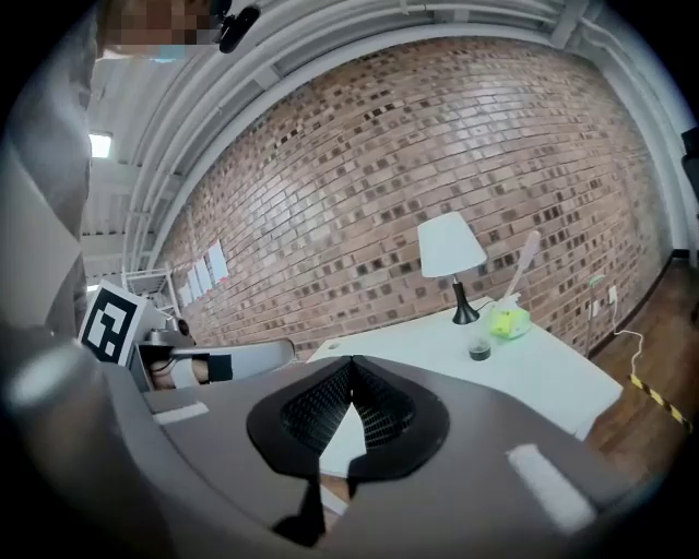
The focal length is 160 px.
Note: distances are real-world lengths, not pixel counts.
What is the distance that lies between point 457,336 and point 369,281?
0.419m

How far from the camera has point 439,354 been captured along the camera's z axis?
0.392m

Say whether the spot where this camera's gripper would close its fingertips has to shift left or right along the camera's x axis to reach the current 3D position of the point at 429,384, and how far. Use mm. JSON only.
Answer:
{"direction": "right", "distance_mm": 44}

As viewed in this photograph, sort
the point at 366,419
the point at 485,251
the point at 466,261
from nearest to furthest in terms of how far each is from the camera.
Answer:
the point at 366,419 < the point at 466,261 < the point at 485,251

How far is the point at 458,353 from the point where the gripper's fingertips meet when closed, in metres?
0.409

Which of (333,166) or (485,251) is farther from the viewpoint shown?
(333,166)

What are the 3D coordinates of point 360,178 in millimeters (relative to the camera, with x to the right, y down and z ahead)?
(44, -447, 693)

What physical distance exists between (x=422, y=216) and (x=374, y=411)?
70.8cm

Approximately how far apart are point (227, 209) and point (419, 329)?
1.396 meters

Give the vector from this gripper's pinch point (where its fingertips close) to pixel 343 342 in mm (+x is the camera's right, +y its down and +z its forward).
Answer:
(-30, 257, 628)

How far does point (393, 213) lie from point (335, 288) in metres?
0.437

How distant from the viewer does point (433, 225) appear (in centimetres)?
44.3

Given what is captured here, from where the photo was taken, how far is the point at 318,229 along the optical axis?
0.783m

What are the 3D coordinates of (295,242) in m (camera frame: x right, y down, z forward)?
(-0.294, -0.173, 0.832)

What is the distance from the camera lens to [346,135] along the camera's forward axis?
0.682 meters

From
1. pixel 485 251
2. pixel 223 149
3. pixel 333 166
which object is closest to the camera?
pixel 485 251

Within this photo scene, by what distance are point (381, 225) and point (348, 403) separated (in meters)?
0.684

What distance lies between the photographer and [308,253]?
815 mm

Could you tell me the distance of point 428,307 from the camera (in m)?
0.674

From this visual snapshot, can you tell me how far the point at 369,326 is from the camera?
0.765 metres

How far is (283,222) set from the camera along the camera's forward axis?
84.0cm

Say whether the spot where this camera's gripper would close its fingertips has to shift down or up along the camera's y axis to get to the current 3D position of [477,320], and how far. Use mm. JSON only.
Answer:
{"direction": "down", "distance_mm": 94}

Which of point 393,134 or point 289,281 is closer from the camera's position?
point 393,134

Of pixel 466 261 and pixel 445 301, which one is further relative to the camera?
pixel 445 301

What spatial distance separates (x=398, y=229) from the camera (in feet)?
2.214

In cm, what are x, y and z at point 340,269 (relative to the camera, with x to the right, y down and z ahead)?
(-5.3, -3.1, 77.5)

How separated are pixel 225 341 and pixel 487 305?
178.3cm
